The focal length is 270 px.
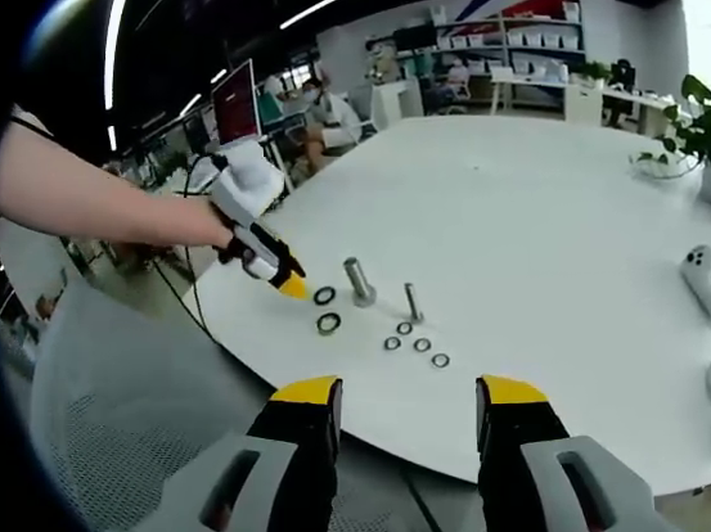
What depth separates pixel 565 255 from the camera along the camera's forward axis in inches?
11.85

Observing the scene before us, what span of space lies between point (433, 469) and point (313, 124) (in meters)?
2.831

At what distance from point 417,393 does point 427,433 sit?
4.5cm

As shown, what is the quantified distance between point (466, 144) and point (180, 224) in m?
0.747

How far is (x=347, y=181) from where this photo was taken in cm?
70.0

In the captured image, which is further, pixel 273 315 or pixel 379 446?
pixel 273 315

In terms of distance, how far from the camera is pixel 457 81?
3473 millimetres

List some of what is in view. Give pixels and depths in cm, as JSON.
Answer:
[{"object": "table", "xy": [570, 221], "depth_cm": 34.2}]

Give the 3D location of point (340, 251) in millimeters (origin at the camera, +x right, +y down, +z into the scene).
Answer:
(-27, -25, 471)

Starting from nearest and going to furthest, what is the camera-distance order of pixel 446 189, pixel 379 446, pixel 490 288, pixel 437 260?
pixel 379 446, pixel 490 288, pixel 437 260, pixel 446 189

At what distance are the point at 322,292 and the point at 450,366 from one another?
8.65 inches

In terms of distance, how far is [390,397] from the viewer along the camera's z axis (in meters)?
0.254

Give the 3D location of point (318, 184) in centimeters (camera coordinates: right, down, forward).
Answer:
(-11.1, -23.2, 75.2)

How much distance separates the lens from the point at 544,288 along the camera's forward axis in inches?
10.99

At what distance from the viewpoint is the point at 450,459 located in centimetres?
18.6

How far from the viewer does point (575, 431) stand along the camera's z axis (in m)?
0.151

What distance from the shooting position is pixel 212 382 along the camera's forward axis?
340 mm

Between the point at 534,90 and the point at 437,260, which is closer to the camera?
the point at 437,260
